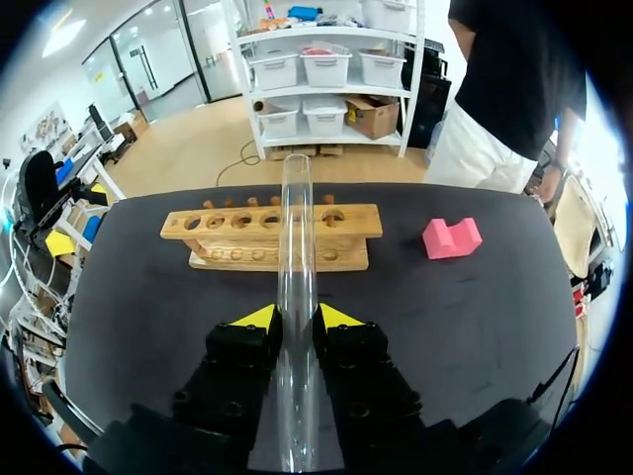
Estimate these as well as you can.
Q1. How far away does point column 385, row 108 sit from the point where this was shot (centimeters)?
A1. 119.8 centimeters

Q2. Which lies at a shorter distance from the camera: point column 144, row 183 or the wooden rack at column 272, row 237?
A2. the wooden rack at column 272, row 237

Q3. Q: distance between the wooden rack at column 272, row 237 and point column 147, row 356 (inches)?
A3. 10.1 inches

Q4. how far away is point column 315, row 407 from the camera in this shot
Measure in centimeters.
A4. 8.0 centimeters

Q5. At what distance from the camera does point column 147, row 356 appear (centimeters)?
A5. 19.1 centimeters

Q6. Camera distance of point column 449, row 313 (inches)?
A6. 8.0 inches

